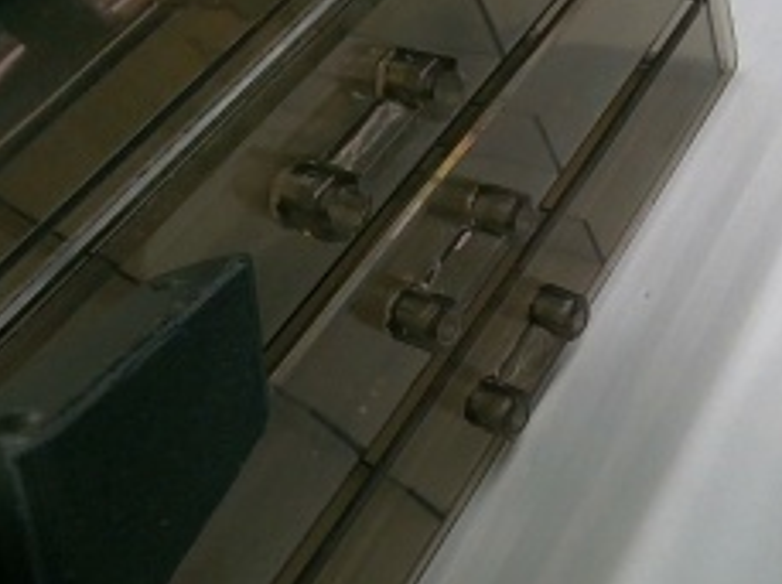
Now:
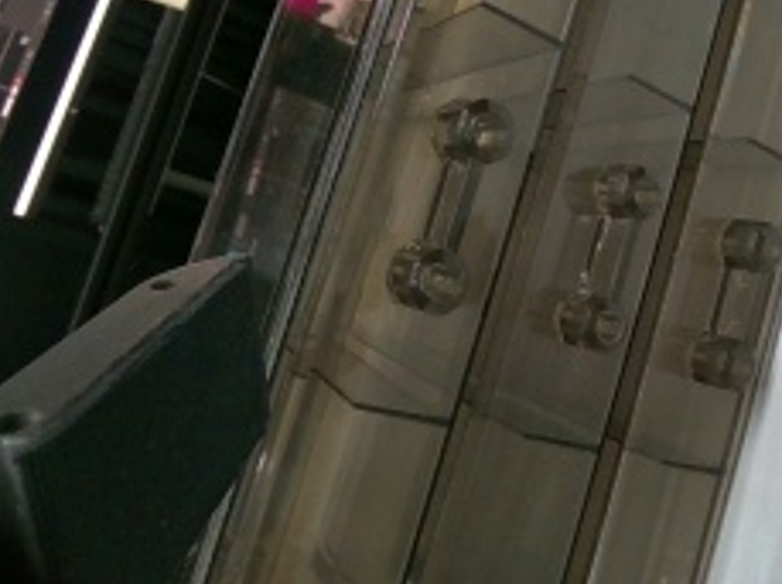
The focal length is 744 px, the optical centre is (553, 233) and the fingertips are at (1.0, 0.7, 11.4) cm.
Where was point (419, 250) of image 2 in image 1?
[327, 168]
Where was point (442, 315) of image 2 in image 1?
[326, 242]
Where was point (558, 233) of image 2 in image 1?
[411, 228]
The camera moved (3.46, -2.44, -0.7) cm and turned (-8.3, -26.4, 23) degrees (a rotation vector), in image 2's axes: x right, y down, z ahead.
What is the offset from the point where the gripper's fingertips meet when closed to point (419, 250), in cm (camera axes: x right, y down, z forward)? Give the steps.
Same point in image 1: (327, 168)
Lens distortion: small
Corrected for the turn = (327, 168) rotated by (8.3, 26.4, -23) degrees = (639, 87)
Disparity in x = 639 − 419 = 220 px
Pixels from centre = 639 − 553 = 86 px
Depth = (focal length × move right − pixels from centre × move ahead) ÷ disparity = (744 × 3.46 − 86 × (-0.7)) ÷ 220 = (2574.24 − (-60.2)) ÷ 220 = 2634.44 ÷ 220 = 12.0 cm
Right of the camera = (x − centre x) × depth ÷ focal length = (419 − 553) × 12.0 ÷ 744 = -2.2 cm
Down from the camera = (y − centre y) × depth ÷ focal length = (250 − 233) × 12.0 ÷ 744 = 0.3 cm
Offset = (right, down, depth) − fingertips = (-2.2, 0.3, 12.0) − (1.0, 0.7, 11.4) = (-3.2, -0.4, 0.6) cm
Between the fingers? maybe
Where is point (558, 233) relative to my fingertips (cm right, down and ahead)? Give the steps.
Same point in image 1: (411, 228)
Lens distortion: small
Corrected for the turn = (411, 228) rotated by (8.3, 26.4, -23) degrees = (739, 107)
Disparity in x = 739 − 558 = 181 px
Pixels from centre = 739 − 553 = 186 px
Depth = (focal length × move right − pixels from centre × move ahead) ÷ disparity = (744 × 3.46 − 186 × (-0.7)) ÷ 181 = (2574.24 − (-130.2)) ÷ 181 = 2704.44 ÷ 181 = 14.9 cm
Right of the camera = (x − centre x) × depth ÷ focal length = (558 − 553) × 14.9 ÷ 744 = 0.1 cm
Down from the camera = (y − centre y) × depth ÷ focal length = (233 − 233) × 14.9 ÷ 744 = 0.0 cm
Offset = (right, down, depth) − fingertips = (0.1, 0.0, 14.9) − (1.0, 0.7, 11.4) = (-0.9, -0.7, 3.5) cm
Between the fingers? no
